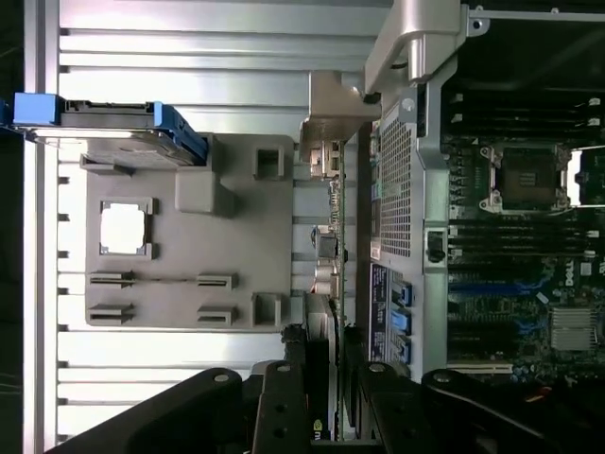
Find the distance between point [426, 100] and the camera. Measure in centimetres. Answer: 25.2
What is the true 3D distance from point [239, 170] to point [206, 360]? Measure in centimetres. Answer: 20.6
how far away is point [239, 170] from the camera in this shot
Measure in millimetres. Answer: 393
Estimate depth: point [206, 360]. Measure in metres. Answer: 0.398
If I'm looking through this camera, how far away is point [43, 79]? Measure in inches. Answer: 15.5
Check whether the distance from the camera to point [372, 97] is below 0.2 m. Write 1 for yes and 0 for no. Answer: 0
